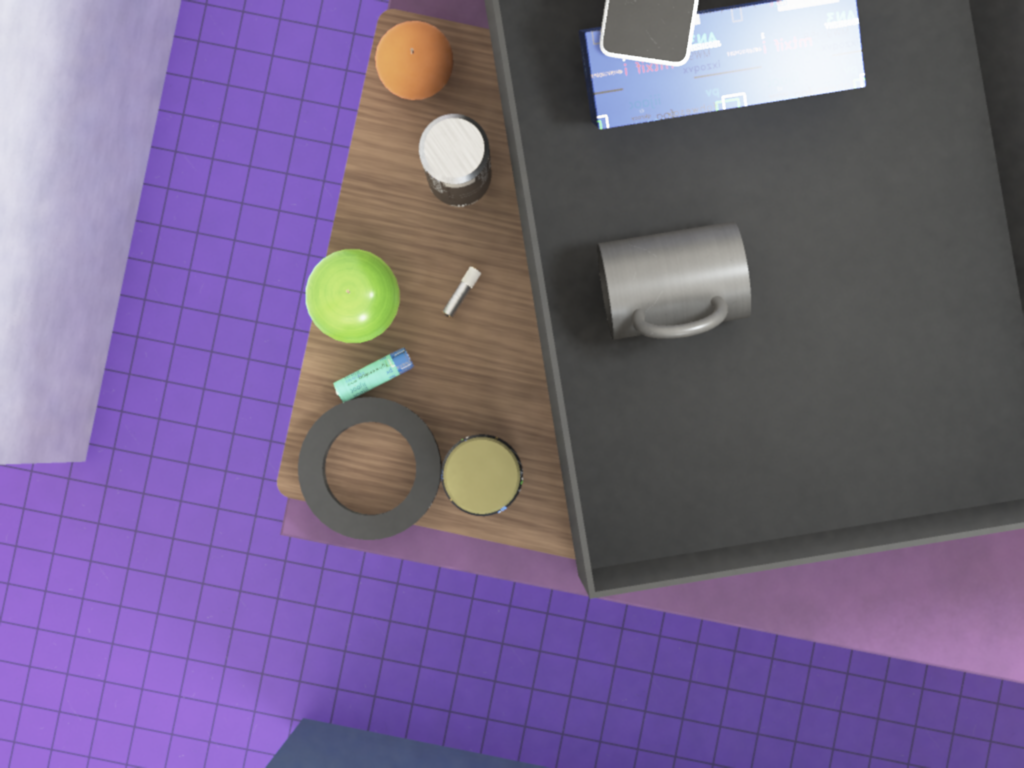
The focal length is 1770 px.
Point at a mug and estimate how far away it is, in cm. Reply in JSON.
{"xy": [674, 282], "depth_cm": 138.0}
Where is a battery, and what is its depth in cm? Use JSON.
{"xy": [373, 375], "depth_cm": 143.8}
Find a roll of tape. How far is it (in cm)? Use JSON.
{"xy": [320, 487], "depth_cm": 142.9}
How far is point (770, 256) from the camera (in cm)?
145.8
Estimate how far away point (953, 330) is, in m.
1.46
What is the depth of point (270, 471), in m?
2.14
